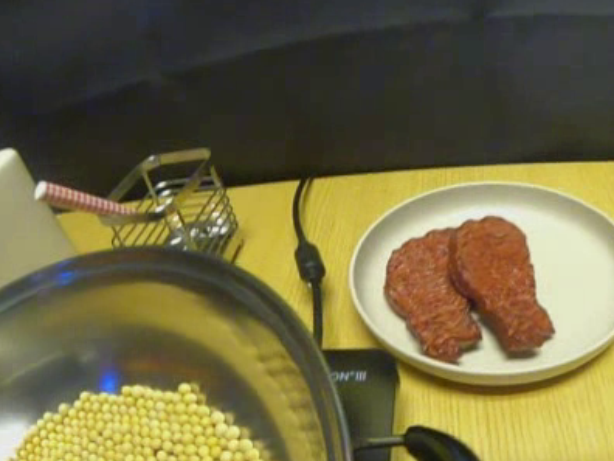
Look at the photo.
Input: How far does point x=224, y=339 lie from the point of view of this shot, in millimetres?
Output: The depth is 216 millimetres.
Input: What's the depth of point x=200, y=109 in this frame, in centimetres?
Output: Close to 48.6 centimetres.
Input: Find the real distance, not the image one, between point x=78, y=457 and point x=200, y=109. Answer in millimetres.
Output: approx 380 millimetres
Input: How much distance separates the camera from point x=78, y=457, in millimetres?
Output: About 213 millimetres.
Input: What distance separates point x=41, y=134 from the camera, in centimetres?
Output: Looks like 50.0 centimetres.
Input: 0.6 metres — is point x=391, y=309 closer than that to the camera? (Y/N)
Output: Y.
